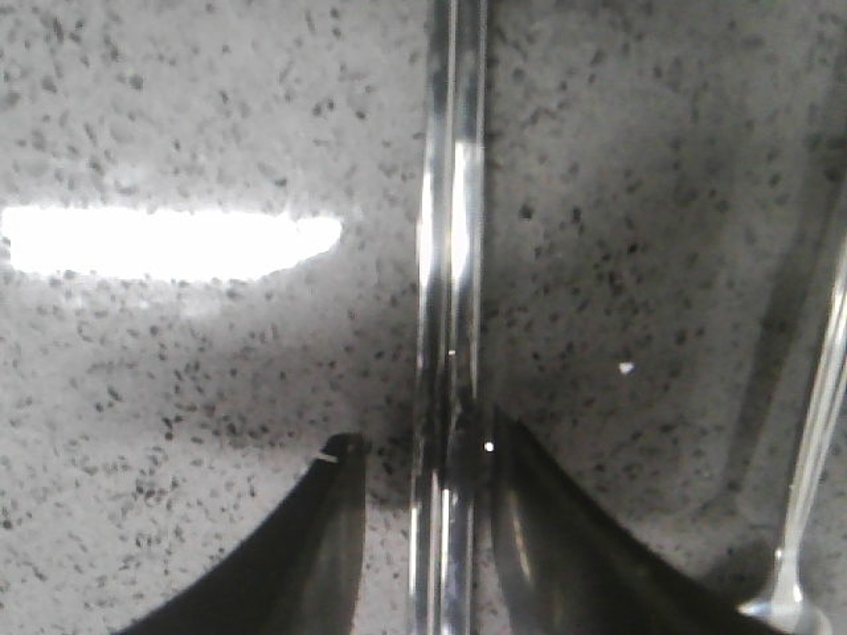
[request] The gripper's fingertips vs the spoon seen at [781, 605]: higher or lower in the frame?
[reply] higher
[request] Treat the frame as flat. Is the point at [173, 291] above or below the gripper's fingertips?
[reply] above
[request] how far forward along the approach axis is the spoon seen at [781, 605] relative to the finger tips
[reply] 0.5 inches
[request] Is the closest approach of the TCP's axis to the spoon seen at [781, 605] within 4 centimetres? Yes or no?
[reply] no
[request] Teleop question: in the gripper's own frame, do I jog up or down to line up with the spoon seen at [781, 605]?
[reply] down
